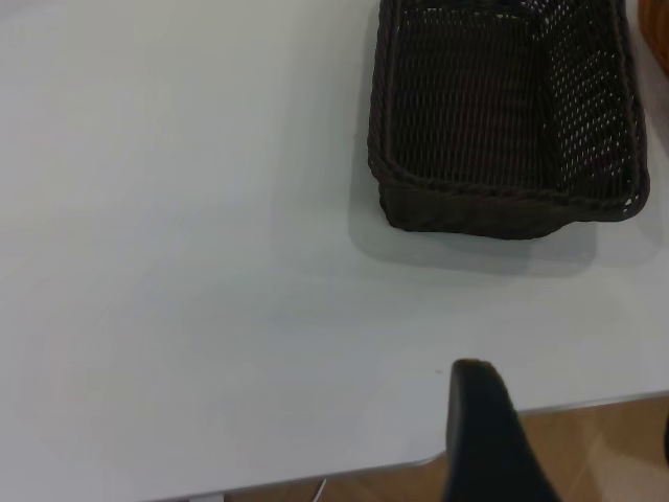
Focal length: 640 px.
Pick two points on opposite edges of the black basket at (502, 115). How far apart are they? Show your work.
Physical size ≈ 19.9 cm
Edges: (369, 120), (644, 120)
Size in the image = 644 − 369 = 275 px
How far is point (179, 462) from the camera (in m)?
0.45
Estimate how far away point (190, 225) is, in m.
0.53
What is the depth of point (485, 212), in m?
0.46
